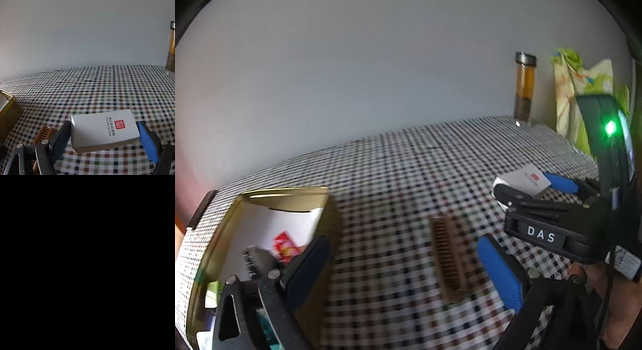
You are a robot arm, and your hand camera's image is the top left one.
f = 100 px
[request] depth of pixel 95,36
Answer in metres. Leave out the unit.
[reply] 0.32
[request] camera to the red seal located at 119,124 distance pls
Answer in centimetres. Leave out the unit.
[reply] 10
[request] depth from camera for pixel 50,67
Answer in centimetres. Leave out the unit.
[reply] 41
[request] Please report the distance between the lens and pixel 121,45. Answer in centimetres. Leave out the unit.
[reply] 32
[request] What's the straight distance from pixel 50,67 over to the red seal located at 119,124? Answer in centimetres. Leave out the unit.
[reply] 40
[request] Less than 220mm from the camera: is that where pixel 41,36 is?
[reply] No
